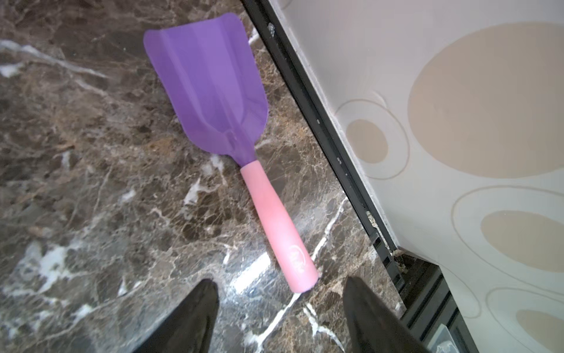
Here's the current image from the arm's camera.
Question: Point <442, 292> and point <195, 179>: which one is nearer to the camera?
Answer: Point <195, 179>

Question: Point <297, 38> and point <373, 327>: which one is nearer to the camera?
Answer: Point <373, 327>

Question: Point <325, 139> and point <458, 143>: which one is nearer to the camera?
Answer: Point <458, 143>

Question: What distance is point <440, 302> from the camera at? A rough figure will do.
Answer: 262 mm

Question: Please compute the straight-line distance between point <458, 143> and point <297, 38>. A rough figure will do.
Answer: 194 mm

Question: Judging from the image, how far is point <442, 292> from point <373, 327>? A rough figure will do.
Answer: 286 mm

